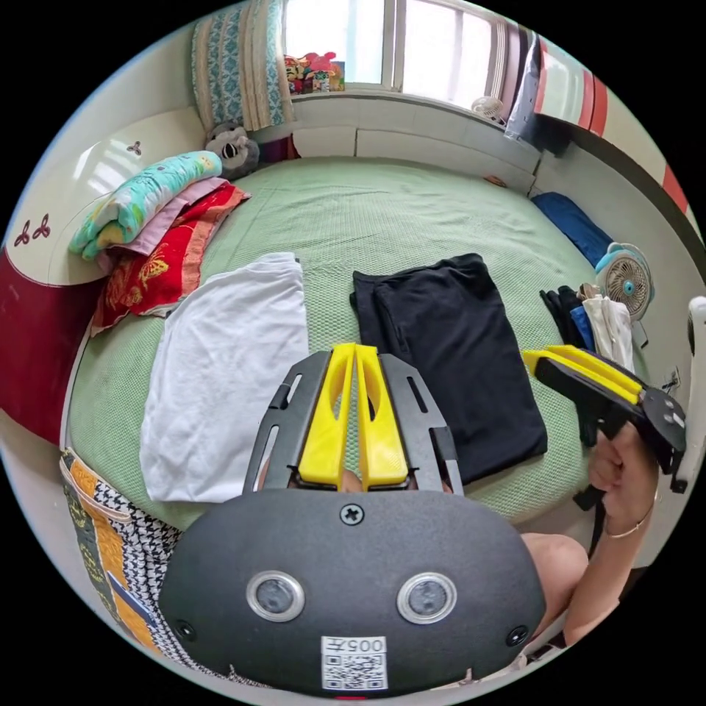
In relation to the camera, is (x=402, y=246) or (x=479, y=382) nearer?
(x=479, y=382)

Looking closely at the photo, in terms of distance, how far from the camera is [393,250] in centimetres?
45.1

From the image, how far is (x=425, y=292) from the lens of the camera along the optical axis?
1.209 feet

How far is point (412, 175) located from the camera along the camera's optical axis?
807 millimetres

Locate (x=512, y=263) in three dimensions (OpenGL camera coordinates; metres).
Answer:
(0.455, 0.269, -0.463)

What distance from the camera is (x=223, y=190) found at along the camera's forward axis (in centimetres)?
54.4

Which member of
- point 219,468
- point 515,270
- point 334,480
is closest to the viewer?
point 334,480

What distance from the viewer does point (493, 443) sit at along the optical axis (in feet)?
0.870

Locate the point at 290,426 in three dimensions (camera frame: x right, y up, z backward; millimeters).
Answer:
(-25, -27, -75)

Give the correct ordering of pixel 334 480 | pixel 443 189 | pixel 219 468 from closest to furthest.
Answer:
1. pixel 334 480
2. pixel 219 468
3. pixel 443 189

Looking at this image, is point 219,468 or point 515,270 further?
point 515,270

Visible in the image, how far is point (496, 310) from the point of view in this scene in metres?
0.354

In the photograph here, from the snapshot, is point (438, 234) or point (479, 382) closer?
point (479, 382)

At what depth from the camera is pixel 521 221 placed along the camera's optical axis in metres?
0.651

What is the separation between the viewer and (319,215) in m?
0.548

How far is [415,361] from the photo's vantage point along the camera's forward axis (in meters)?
0.321

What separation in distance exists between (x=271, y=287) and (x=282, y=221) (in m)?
0.379

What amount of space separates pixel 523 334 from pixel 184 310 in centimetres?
68.2

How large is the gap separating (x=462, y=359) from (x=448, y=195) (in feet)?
2.753

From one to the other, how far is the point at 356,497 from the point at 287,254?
1.280ft

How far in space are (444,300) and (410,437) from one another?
0.356 m

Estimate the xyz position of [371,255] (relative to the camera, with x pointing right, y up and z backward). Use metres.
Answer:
(0.033, 0.229, -0.438)

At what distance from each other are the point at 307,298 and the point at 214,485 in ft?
1.158
